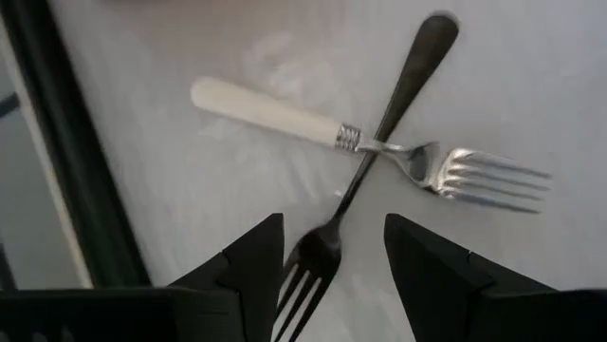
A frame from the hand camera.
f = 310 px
Q: In the camera's image, would moving the black fork at pixel 403,81 straight to the left head it toward the white-handled fork at pixel 275,113?
A: yes
Q: Told to pick the object farther left in the photo, which should the robot choose: the white-handled fork at pixel 275,113 or the black fork at pixel 403,81?
A: the white-handled fork
